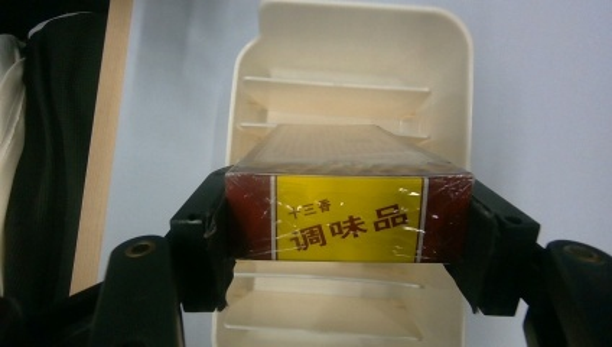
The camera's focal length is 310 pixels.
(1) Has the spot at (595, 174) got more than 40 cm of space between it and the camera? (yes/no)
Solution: no
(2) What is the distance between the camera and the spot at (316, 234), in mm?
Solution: about 81 mm
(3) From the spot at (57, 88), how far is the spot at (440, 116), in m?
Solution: about 0.349 m
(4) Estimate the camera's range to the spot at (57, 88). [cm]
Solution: about 30.4 cm
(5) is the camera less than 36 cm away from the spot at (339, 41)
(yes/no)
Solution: yes
